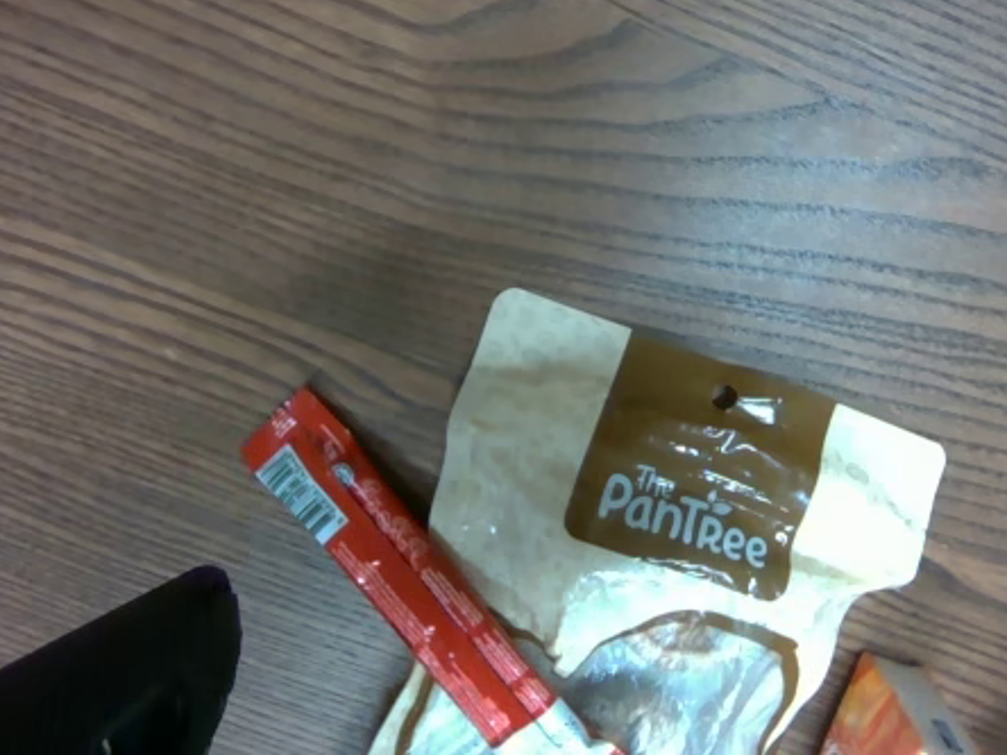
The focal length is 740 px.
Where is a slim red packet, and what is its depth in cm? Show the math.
Position in the image: (307, 461)
Endpoints: (385, 618), (451, 561)
Span in pixels = √((451 - 385)² + (618 - 561)²) = 87 px
Actual span ≈ 2.8 cm
Distance from the camera = focal length × actual span / span in pixels = 740 × 2.8 / 87 = 23.8 cm
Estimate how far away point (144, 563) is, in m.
0.246
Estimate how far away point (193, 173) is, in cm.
22.5
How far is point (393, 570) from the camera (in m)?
0.228
